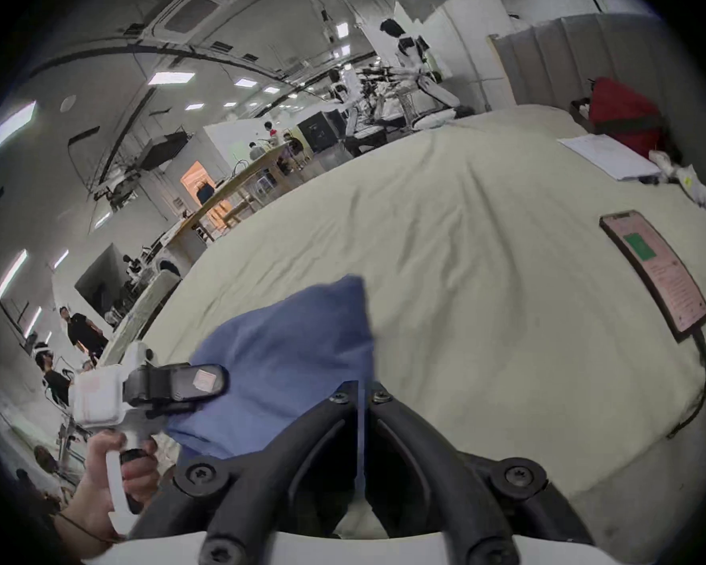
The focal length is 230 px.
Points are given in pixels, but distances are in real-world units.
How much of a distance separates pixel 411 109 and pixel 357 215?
4.160 m

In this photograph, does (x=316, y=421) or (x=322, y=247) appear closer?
(x=316, y=421)

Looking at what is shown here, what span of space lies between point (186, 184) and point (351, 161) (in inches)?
308.30

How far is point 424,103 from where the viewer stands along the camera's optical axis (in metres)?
3.696

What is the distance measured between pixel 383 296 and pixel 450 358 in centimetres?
9.8

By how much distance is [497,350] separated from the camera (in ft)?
0.460

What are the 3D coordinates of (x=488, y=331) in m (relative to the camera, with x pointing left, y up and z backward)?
(-0.106, -0.038, -0.154)

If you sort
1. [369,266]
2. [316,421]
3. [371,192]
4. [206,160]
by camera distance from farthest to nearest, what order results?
[206,160]
[371,192]
[369,266]
[316,421]

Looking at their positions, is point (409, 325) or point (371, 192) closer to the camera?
point (409, 325)

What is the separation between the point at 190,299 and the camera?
671mm

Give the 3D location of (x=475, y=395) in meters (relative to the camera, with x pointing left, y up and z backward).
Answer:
(-0.084, -0.077, -0.128)

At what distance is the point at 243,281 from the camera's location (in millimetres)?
469

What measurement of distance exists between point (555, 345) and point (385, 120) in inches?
188.50

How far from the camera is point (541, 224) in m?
0.193

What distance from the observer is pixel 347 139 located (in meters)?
3.186

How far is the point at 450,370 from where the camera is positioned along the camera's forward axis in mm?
150

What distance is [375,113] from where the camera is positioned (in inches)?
149.75

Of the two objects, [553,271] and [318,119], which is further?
[318,119]

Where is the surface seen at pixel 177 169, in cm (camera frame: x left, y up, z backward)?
(576.8, 371.9, -535.8)

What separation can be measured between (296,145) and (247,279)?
7.184m

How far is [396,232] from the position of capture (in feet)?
1.022

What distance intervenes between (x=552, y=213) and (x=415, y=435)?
0.940ft

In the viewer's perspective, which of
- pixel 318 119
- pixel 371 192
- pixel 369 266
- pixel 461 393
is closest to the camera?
pixel 461 393
